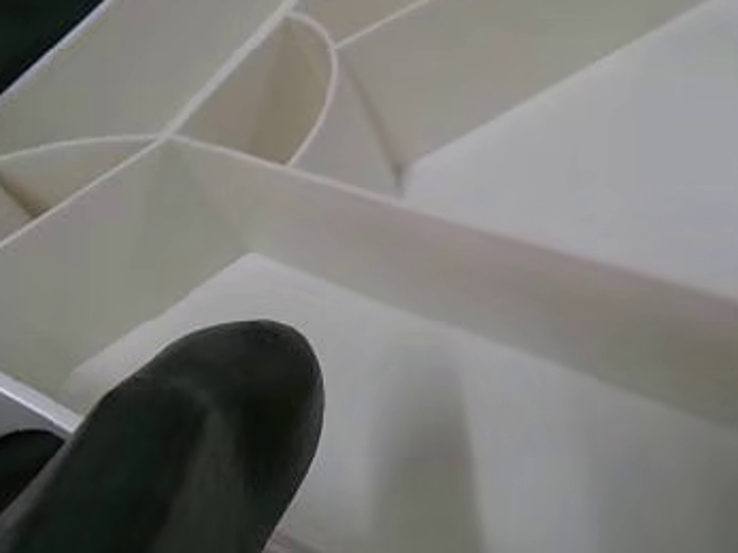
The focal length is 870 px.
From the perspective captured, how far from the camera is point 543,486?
12.9cm

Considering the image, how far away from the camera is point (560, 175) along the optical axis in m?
0.173

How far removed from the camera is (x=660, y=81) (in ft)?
0.588

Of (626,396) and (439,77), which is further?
(439,77)

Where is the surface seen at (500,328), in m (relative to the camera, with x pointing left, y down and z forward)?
(-0.023, 0.009, 0.150)

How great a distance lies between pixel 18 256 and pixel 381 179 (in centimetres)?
7.2

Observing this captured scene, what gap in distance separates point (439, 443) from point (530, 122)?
0.079 meters

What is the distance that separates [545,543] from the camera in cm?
12.3

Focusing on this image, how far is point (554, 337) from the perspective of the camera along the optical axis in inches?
5.52

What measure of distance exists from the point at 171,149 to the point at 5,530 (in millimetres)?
121

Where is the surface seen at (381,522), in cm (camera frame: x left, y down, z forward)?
(-0.2, 3.8, 13.6)

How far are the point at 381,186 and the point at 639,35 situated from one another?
68mm

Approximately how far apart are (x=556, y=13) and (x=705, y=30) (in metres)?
0.033

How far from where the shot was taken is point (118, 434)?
0.229 feet

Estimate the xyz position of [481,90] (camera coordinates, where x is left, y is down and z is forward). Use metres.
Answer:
(-0.025, -0.041, 0.190)

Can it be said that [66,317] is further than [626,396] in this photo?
Yes

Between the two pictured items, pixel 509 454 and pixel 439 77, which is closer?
pixel 509 454

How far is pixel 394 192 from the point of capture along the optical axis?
7.07 inches

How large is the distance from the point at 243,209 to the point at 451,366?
0.055 m

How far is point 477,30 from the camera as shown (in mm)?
185

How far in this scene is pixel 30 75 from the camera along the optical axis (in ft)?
0.718
